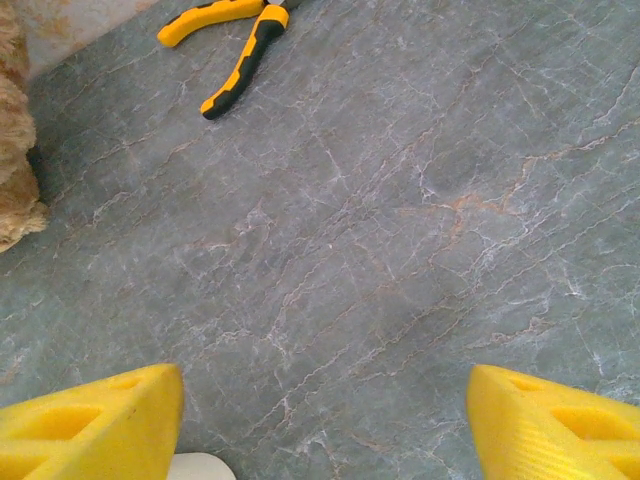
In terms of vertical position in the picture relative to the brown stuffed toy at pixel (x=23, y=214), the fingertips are further down.
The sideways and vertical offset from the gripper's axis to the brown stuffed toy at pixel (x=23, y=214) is 23.9 cm to the left and 4.6 cm down.
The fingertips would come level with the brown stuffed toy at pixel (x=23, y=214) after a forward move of 21.5 cm.
